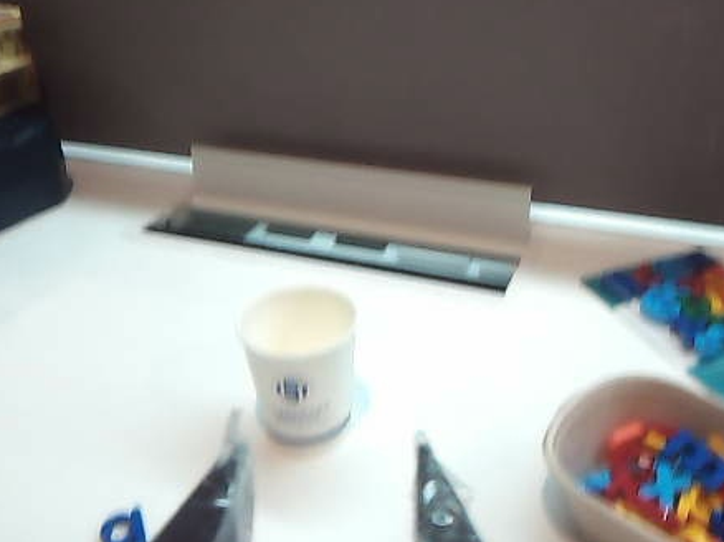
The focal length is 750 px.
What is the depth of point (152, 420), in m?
0.496
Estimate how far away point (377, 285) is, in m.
0.638
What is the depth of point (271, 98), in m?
0.776
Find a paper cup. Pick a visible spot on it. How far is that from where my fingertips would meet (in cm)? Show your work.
Where the fingertips would meet: pixel (327, 455), depth ≈ 9.6 cm
Paper cup: pixel (298, 331), depth ≈ 48.4 cm
Forward = object depth - fingertip depth = 48.4 - 9.6 = 38.8 cm
Right of the fingertips ≈ -5.5 cm
Down from the fingertips ≈ 7.1 cm
Straight-line distance = √(forward² + right² + down²) = √(38.8² + (-5.5)² + 7.1²) = 39.8 cm
